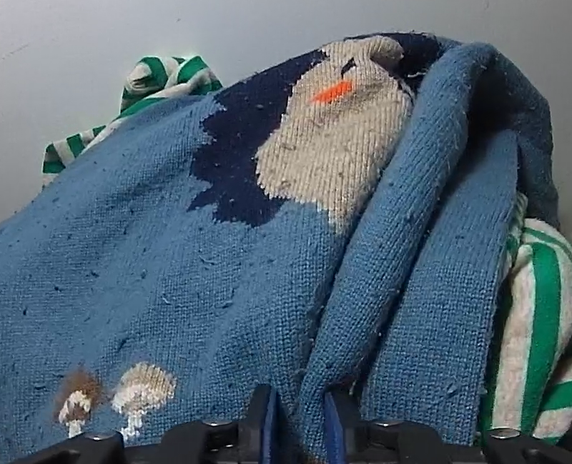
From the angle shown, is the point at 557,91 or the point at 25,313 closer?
the point at 25,313

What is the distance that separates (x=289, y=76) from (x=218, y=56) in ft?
0.334

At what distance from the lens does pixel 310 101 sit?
0.741 feet

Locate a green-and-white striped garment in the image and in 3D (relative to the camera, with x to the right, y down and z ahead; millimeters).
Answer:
(548,346), at (86, 37, 158)

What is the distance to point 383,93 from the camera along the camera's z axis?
0.734 ft

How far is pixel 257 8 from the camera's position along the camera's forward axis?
31.5 cm

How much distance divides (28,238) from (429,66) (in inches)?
8.09

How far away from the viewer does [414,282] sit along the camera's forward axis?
16.4 centimetres

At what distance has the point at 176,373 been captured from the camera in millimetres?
160

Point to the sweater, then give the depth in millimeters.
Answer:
[176,260], 195 millimeters

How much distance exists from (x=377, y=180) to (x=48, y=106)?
23.3 centimetres

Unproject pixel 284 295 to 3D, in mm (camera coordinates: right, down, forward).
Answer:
(-1, 19, 162)

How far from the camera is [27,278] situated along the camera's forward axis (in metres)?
0.211

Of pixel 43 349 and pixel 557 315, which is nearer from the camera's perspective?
pixel 557 315

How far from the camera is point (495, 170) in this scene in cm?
20.9

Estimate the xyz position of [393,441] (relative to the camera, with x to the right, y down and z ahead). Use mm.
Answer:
(20, 39, 93)

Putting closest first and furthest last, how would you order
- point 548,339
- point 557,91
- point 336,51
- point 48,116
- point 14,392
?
point 548,339 → point 14,392 → point 336,51 → point 48,116 → point 557,91

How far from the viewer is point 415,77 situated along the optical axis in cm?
24.1

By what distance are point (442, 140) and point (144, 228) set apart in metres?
0.125
